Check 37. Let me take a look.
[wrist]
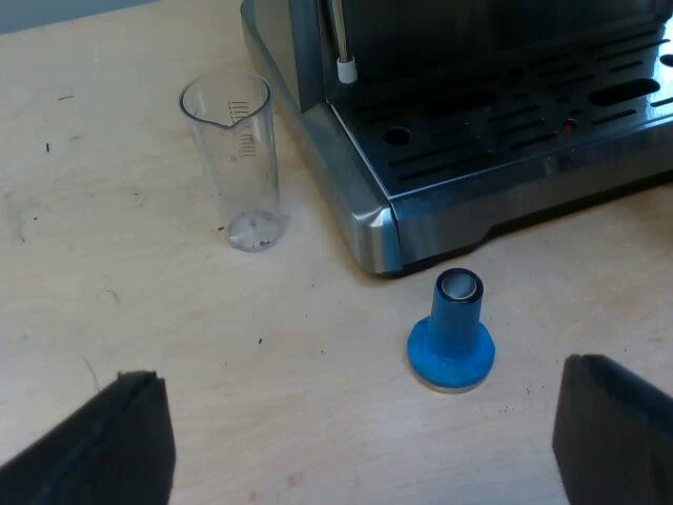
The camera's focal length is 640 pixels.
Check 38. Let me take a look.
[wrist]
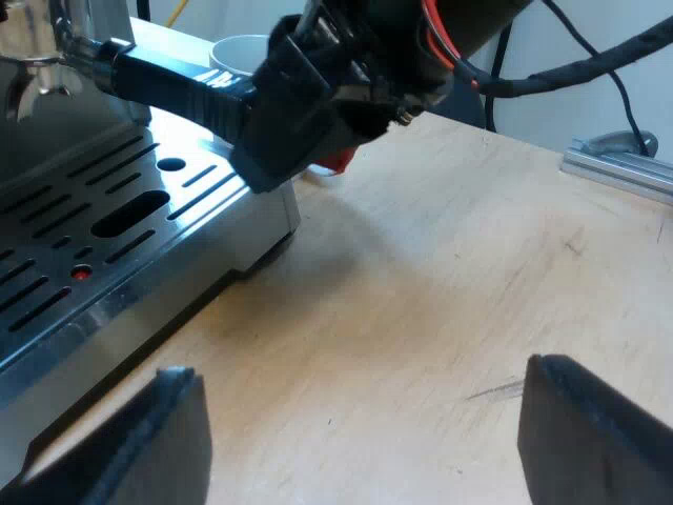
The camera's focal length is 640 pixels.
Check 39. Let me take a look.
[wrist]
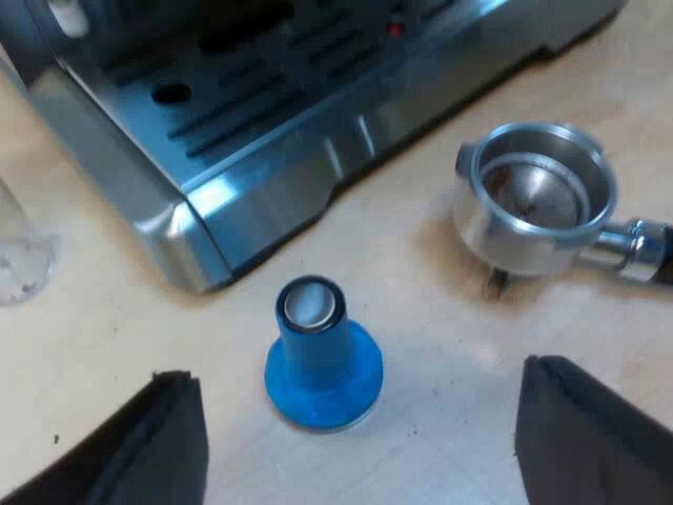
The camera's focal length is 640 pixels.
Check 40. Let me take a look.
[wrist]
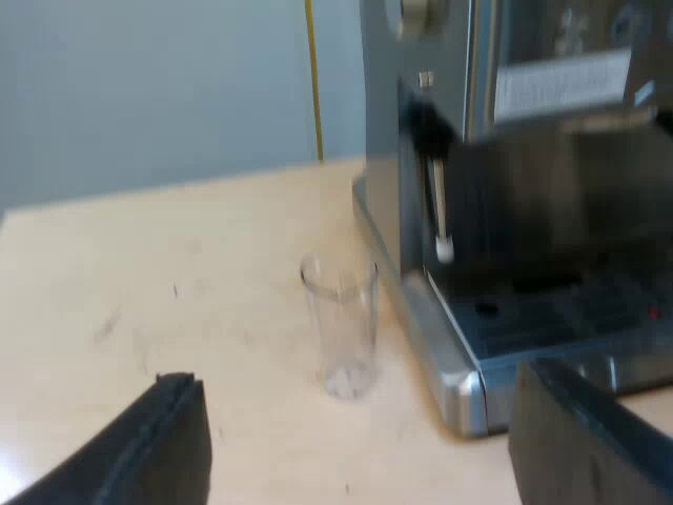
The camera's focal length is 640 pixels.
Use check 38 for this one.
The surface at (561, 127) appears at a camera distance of 1.253 metres.
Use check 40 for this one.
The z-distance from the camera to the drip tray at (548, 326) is 0.447 metres.
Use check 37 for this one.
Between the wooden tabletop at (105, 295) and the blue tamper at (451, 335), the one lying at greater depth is the wooden tabletop.
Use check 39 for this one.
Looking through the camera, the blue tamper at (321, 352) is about 0.227 metres away.
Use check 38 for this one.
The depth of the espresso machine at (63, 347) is 0.298 metres.
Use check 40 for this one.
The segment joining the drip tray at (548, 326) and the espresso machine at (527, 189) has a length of 0.108 metres.
